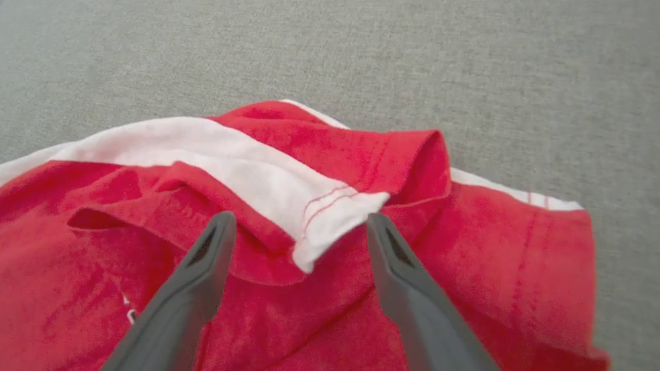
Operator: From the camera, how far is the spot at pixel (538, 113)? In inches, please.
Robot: 6.1
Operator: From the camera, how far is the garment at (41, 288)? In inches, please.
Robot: 4.6
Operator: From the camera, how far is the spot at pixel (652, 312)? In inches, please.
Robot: 4.6
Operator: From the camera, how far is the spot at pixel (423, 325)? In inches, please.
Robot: 2.8
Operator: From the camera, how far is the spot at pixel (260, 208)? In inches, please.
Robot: 4.6
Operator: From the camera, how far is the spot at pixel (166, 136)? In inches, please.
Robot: 5.6
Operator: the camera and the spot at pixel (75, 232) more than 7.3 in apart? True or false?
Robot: False.
